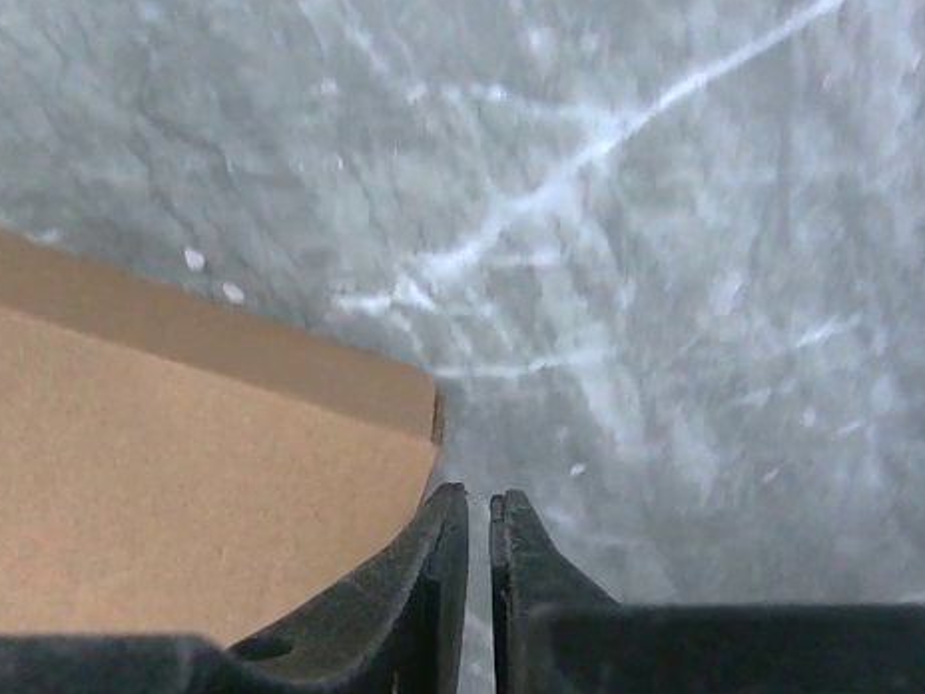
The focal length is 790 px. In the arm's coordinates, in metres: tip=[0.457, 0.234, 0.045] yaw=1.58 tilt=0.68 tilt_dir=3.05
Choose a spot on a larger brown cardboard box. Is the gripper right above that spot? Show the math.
Larger brown cardboard box: pixel (100, 451)
Where the gripper would land: (486, 447)
Gap right in the image ≈ -0.063 m
Gap up in the image ≈ 0.015 m
Image right, in the arm's axes = (cos(yaw), sin(yaw)) = (cos(1.58), sin(1.58)) = (-0.009, 1.000)
Image up, in the arm's axes = (-sin(yaw), cos(yaw)) = (-1.000, -0.009)
Move = gap right · image right + gap up · image up = -0.063 · (-0.009, 1.000) + 0.015 · (-1.000, -0.009) = (-0.014, -0.063) m
New position = tip + move = (0.457, 0.234) + (-0.014, -0.063) = (0.443, 0.171) m
Distance to move = √((-0.014)² + (-0.063)²) = 0.065 m
Lined up (within 0.02 m)? 0.065 ≥ 0.02, so no
